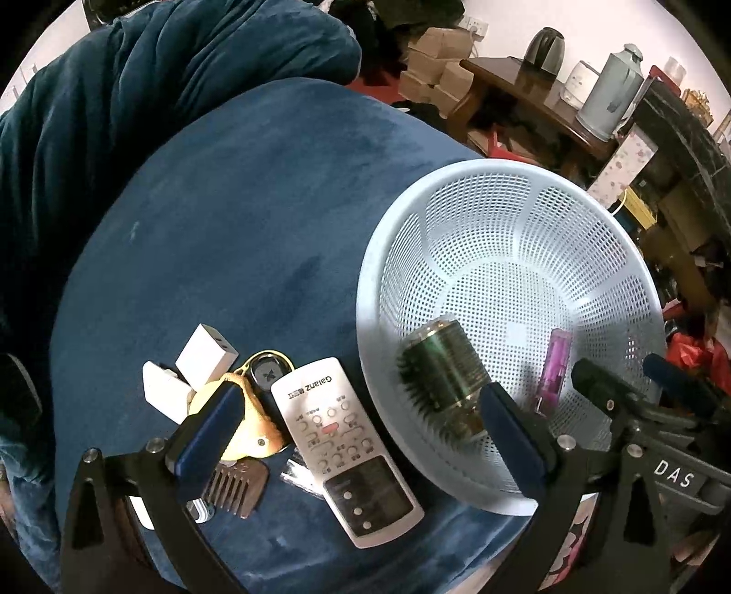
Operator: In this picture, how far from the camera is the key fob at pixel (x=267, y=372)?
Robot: Roughly 8.1 inches.
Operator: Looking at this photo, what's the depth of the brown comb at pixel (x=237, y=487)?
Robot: 6.6 inches, roughly.
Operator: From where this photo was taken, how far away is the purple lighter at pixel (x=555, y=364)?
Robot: Looks like 7.4 inches.
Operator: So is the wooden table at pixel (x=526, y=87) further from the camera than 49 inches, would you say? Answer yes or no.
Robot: no
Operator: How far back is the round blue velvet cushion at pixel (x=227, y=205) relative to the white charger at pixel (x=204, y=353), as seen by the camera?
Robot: by 3.2 inches
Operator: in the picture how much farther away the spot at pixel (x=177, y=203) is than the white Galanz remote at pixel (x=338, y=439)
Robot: Approximately 4.4 inches.
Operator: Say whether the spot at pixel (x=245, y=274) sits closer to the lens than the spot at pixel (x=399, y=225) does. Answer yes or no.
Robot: no
